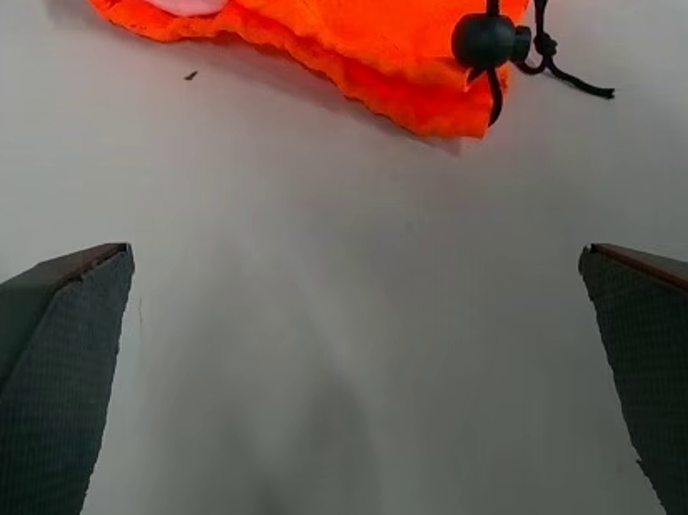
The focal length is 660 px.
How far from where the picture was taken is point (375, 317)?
0.15m

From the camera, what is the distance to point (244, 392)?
0.13 meters

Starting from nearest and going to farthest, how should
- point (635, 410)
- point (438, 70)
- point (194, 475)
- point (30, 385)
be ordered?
point (30, 385)
point (635, 410)
point (194, 475)
point (438, 70)

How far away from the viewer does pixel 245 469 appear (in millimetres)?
126

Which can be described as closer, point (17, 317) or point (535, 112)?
point (17, 317)

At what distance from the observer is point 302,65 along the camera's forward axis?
0.625 feet

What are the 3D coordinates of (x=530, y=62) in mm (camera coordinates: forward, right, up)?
(213, 60, 63)

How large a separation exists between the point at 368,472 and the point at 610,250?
0.06 meters

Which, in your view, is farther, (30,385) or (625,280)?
(625,280)

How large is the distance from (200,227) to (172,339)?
2.9 cm

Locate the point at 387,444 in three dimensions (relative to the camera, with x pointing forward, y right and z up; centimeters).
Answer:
(13.5, 0.8, -3.7)

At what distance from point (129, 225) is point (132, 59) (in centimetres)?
5.7

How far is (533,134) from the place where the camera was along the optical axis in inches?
7.71

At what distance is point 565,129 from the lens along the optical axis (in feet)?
0.66

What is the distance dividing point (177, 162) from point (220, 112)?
21 mm

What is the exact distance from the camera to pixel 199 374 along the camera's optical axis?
133mm

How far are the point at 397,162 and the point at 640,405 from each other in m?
0.10

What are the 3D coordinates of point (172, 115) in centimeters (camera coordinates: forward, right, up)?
(17.0, -4.5, 3.7)

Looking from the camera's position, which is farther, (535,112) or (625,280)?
(535,112)

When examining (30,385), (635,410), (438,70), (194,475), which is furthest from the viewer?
(438,70)

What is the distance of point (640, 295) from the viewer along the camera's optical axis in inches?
3.55

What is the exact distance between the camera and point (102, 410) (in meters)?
0.09

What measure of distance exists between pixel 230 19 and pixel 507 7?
0.07 meters
